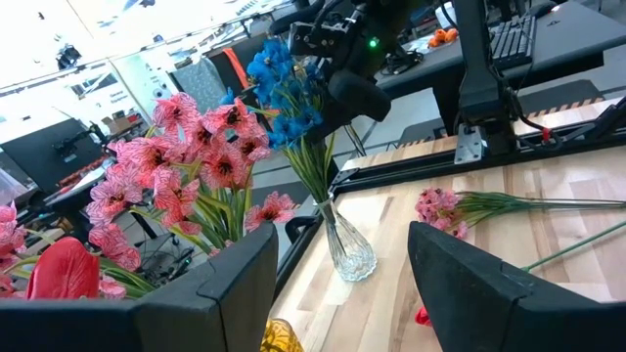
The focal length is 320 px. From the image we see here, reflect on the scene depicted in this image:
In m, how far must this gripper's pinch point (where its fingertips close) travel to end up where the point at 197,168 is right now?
0.117

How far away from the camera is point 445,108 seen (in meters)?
0.916

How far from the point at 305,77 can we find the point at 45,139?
2979 millimetres

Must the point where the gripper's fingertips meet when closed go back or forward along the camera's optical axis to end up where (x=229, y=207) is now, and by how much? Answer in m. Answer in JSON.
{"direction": "forward", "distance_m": 0.118}

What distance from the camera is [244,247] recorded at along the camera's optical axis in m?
0.083

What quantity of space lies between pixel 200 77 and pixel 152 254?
3209 mm

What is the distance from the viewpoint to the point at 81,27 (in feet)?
15.027

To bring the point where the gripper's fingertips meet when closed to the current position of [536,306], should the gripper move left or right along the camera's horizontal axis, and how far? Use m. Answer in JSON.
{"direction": "right", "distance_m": 0.028}

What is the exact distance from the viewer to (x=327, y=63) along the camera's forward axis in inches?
13.77

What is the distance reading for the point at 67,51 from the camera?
180.26 inches

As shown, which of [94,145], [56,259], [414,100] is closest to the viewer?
[56,259]

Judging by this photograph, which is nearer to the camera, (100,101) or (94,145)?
(94,145)

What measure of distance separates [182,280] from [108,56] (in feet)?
19.661

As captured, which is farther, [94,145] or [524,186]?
[94,145]

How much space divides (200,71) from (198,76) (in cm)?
8.7

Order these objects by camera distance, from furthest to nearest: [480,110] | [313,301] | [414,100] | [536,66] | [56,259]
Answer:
[414,100], [536,66], [480,110], [313,301], [56,259]

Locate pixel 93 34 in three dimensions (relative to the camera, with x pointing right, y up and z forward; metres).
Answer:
(-3.316, 2.151, 4.669)

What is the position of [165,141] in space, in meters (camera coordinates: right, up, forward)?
(-0.088, 0.022, 0.185)

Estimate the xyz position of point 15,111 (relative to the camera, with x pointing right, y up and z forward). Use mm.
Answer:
(-3961, 883, 4131)

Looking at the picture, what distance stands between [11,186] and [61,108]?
2.186m

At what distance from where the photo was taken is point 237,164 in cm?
20.5

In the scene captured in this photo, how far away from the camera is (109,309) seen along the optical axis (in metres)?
0.035

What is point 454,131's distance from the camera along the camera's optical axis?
2.928 ft

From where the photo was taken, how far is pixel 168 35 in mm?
4965

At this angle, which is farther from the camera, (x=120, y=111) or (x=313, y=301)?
(x=120, y=111)

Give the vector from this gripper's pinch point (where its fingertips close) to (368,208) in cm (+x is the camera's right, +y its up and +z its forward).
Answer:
(9.9, -4.3, 55.4)

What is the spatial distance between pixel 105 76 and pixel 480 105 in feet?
18.971
